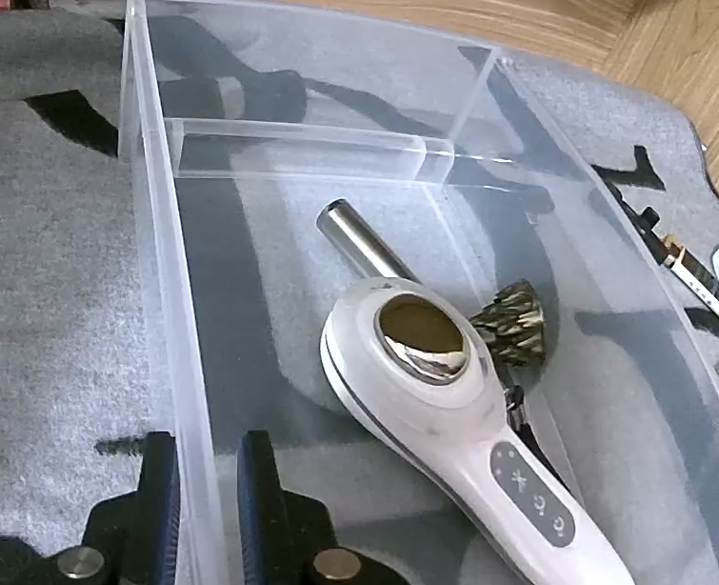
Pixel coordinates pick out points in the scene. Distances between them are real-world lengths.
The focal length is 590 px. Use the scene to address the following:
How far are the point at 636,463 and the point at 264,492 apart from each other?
14.2 centimetres

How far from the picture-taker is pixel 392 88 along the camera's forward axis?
0.241m

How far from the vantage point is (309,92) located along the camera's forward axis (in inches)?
9.06

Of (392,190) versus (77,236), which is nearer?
(77,236)

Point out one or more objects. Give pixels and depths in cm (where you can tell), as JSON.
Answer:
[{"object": "metal cylinder", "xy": [365, 241], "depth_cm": 22.2}, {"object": "clear bin", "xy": [203, 355]}]

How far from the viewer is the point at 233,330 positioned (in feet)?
0.623

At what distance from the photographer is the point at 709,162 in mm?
438

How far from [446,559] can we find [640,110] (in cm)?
41.3

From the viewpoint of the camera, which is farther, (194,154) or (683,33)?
(683,33)

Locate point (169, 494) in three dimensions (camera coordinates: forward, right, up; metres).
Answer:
(0.086, -0.029, -0.032)

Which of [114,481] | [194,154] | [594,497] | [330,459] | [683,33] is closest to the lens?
[114,481]

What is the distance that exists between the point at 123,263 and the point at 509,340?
13.7cm

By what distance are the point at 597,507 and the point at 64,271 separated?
0.680 ft

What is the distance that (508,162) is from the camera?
0.783ft

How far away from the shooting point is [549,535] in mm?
157

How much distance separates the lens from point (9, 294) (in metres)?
0.166

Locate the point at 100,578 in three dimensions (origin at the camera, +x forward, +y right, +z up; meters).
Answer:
(0.066, -0.033, -0.039)

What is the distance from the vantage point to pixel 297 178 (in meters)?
0.249
